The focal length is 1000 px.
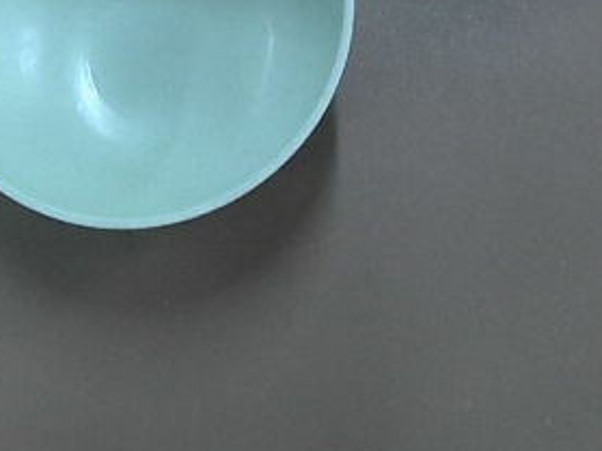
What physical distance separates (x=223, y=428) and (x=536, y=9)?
0.583ft

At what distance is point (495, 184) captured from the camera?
33.9 centimetres

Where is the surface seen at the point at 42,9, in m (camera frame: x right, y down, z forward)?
(-0.089, -0.074, 0.335)

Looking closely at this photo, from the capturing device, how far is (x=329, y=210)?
0.342m

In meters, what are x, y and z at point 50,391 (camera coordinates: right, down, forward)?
(-0.086, 0.057, 0.342)

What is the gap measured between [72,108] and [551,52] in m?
0.165

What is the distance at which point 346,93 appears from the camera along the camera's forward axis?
345 millimetres

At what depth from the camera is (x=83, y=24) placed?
0.342 meters

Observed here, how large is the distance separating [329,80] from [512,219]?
9.0 cm

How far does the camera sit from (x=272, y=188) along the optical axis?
13.54 inches

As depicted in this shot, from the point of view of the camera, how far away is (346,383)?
0.336 metres

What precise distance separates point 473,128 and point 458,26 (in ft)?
0.118

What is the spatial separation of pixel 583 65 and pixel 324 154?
0.303ft

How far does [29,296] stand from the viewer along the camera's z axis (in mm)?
345

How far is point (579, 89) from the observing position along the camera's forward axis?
1.116 feet

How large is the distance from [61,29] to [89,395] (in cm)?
12.7

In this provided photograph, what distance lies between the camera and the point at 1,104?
1.044 ft

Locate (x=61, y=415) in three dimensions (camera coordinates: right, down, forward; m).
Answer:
(-0.082, 0.065, 0.341)
